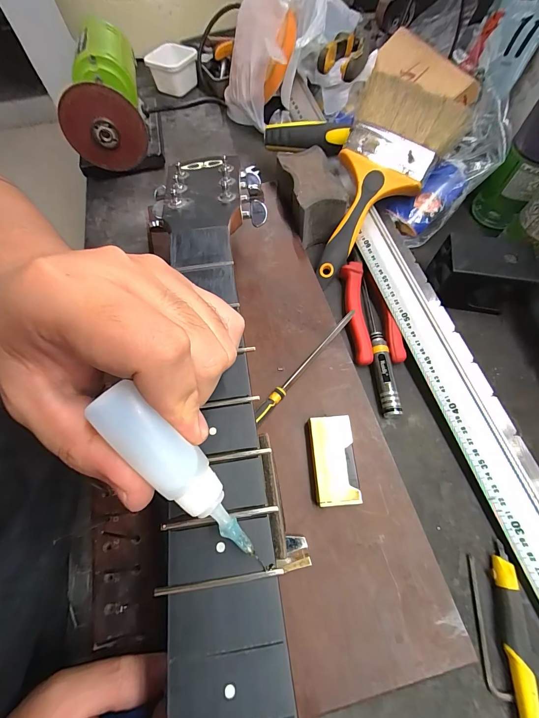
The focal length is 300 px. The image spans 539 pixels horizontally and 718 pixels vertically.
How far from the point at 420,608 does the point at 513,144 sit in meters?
0.449

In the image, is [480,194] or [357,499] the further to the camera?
[480,194]

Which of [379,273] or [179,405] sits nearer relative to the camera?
[179,405]

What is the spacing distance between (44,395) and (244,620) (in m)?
0.126

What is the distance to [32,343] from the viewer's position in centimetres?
11.0

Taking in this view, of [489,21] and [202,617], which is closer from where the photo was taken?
[202,617]

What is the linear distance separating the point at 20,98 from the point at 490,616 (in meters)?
3.020

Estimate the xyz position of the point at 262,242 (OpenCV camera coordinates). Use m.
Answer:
(-0.008, -0.139, 0.357)

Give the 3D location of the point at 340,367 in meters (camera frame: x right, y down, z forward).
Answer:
(0.068, 0.008, 0.287)

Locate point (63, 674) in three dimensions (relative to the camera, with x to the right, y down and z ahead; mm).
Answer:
(-128, 196, 185)

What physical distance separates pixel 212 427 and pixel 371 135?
1.174ft

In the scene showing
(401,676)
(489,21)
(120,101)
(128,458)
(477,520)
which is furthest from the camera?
(489,21)

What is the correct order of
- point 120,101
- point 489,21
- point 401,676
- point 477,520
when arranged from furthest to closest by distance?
1. point 489,21
2. point 120,101
3. point 477,520
4. point 401,676

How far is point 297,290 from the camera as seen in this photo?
327 millimetres

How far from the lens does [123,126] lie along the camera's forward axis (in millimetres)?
347

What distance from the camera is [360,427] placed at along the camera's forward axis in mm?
262

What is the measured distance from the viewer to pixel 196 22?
59.2cm

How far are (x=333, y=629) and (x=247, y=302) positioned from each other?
0.939 ft

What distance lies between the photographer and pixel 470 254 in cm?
29.5

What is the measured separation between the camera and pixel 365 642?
204 millimetres

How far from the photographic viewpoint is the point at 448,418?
27.4 centimetres

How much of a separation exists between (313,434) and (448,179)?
1.109ft

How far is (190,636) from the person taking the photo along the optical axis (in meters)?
0.126
